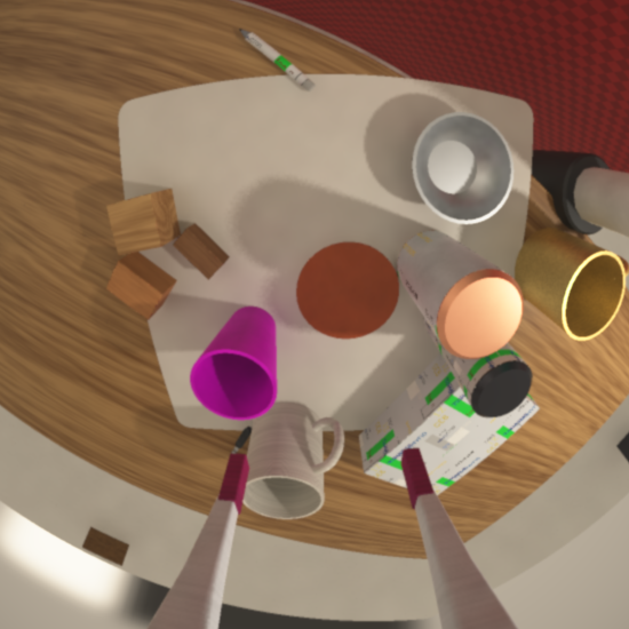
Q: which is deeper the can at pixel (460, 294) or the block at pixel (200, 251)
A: The block
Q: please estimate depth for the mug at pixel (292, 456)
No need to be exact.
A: 0.30 m
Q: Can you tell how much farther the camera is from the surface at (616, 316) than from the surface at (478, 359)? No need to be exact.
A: 0.11 m
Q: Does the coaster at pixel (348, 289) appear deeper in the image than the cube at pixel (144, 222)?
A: Yes
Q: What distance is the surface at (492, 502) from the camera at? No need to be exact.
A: 0.51 m
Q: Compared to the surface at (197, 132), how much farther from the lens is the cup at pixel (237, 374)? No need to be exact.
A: 0.05 m
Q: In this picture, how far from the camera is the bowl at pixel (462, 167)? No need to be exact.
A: 0.26 m
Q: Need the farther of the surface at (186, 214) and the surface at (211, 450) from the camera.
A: The surface at (211, 450)
